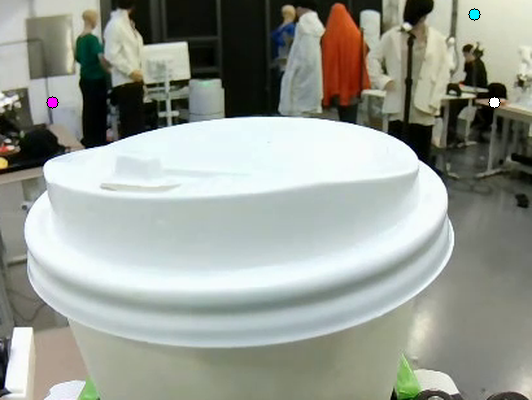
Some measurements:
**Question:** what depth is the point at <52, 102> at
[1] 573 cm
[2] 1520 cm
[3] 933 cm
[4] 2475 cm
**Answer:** 1

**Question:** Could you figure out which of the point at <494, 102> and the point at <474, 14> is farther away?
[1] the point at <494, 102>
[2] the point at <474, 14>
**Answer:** 2

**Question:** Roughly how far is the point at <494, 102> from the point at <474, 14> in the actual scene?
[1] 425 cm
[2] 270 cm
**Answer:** 2

